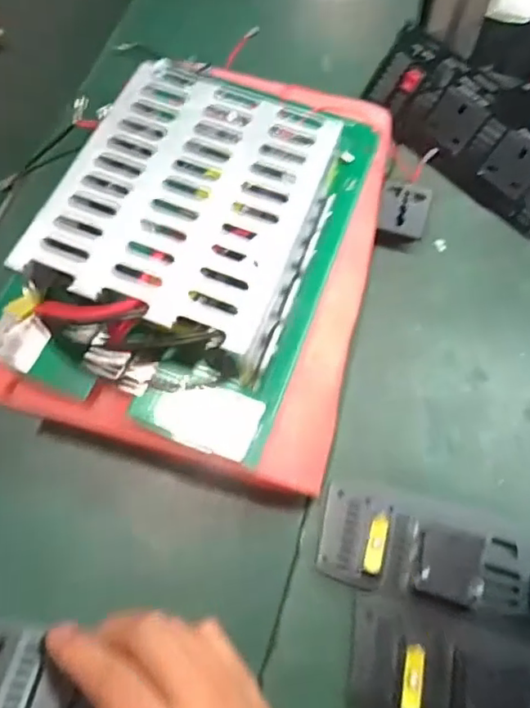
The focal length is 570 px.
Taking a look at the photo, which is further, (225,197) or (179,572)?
(179,572)

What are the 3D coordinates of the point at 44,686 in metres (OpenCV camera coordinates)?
(-0.104, 0.153, 0.304)

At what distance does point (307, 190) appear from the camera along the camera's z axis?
0.323 metres

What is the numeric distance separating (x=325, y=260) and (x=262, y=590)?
0.700 feet

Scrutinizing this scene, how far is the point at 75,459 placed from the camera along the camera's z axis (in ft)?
1.263

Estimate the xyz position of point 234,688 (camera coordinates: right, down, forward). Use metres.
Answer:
(-0.015, 0.161, 0.317)

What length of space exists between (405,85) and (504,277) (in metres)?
0.180

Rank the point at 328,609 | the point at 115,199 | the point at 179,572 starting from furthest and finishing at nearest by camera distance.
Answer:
the point at 179,572
the point at 328,609
the point at 115,199

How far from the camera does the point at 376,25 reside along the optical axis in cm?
55.1

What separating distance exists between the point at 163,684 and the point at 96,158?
270 mm

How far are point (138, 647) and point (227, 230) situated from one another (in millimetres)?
211

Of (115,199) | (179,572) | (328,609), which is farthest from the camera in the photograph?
(179,572)

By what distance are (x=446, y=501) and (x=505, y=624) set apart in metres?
0.068

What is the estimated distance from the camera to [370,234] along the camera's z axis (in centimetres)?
39.7

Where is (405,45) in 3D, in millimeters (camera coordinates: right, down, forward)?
(116, -255, 437)

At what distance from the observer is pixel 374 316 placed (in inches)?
16.21

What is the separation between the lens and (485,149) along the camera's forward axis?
427 millimetres

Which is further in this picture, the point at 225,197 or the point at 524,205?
the point at 524,205

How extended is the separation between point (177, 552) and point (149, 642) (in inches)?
3.47

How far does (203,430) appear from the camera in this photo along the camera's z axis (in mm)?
331

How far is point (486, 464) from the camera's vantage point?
15.08 inches

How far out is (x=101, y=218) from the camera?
314mm

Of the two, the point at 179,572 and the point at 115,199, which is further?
the point at 179,572
